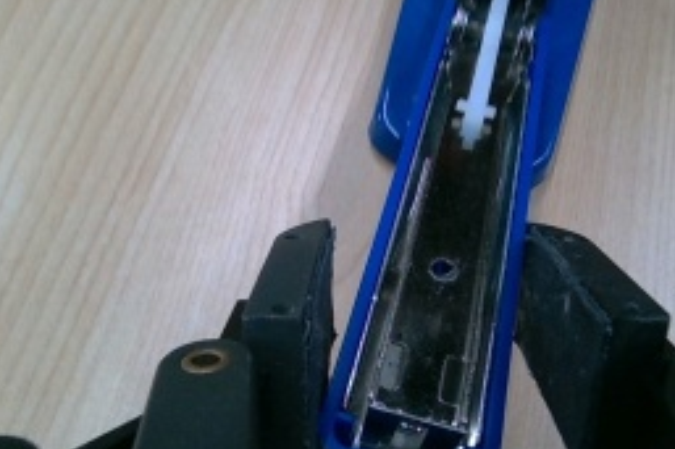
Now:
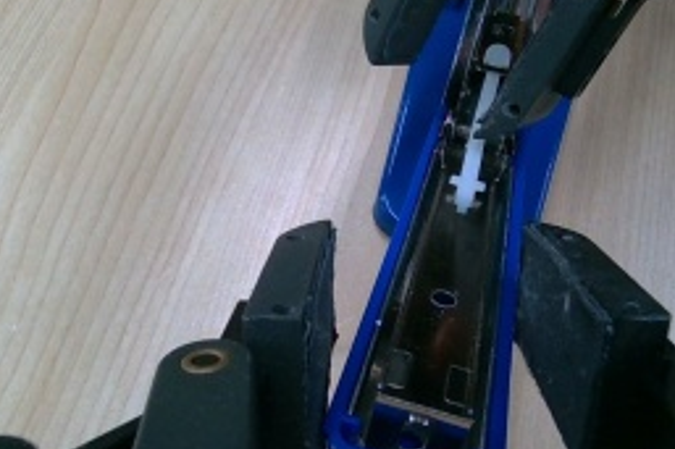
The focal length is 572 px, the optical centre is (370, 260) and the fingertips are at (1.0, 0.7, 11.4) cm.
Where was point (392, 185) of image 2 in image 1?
[392, 105]
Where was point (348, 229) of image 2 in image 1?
[341, 151]
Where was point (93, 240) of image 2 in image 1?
[49, 163]
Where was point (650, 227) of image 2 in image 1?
out of view
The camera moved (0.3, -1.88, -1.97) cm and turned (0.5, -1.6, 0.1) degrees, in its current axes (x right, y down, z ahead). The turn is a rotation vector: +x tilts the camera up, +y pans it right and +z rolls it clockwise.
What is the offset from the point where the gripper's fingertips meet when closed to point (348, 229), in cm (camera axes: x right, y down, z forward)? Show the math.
In image 1: (341, 151)
Lens distortion: small
Without the rotation = (341, 151) rotated by (-0.5, 1.6, -0.1) degrees = (357, 156)
Parallax in y = 156 − 229 = -73 px
Pixels from centre = 156 − 260 = -104 px
Depth = (focal length × move down − pixels from centre × move ahead) / parallax = (572 × (-1.88) − (-104) × (-1.97)) / (-73) = (-1075.36 − 204.88) / (-73) = -1280.24 / (-73) = 17.5 cm
Right of the camera = (x − centre x) × depth / focal length = (348 − 370) × 17.5 / 572 = -0.7 cm
Down from the camera = (y − centre y) × depth / focal length = (229 − 260) × 17.5 / 572 = -0.9 cm
From the fingertips = (right, down, depth) − fingertips = (-0.7, -0.9, 17.5) − (1.0, 0.7, 11.4) = (-1.7, -1.6, 6.1) cm
Between the fingers? no
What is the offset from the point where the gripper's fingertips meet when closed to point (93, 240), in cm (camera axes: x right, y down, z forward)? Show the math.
In image 1: (49, 163)
Lens distortion: small
Without the rotation = (49, 163) rotated by (-0.5, 1.6, -0.1) degrees = (70, 170)
Parallax in y = 170 − 240 = -70 px
Pixels from centre = 170 − 260 = -90 px
Depth = (focal length × move down − pixels from centre × move ahead) / parallax = (572 × (-1.88) − (-90) × (-1.97)) / (-70) = (-1075.36 − 177.3) / (-70) = -1252.66 / (-70) = 17.9 cm
Right of the camera = (x − centre x) × depth / focal length = (93 − 370) × 17.9 / 572 = -8.7 cm
Down from the camera = (y − centre y) × depth / focal length = (240 − 260) × 17.9 / 572 = -0.6 cm
From the fingertips = (right, down, depth) − fingertips = (-8.7, -0.6, 17.9) − (1.0, 0.7, 11.4) = (-9.7, -1.3, 6.5) cm
Between the fingers? no
